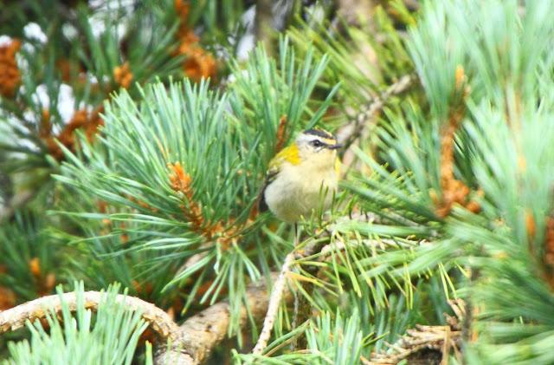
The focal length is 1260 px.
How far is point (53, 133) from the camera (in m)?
0.802
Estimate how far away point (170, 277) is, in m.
0.685
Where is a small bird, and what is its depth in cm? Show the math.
Location: (302, 176)
Endpoints: (275, 215), (331, 133)
Span in the image = √((331 − 275)² + (215 − 133)²) = 99 px
Physical span ≈ 6.0 cm
Distance from the camera = focal length × physical span / span in the image = 1260 × 6.0 / 99 = 76.4 cm
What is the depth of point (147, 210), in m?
0.625
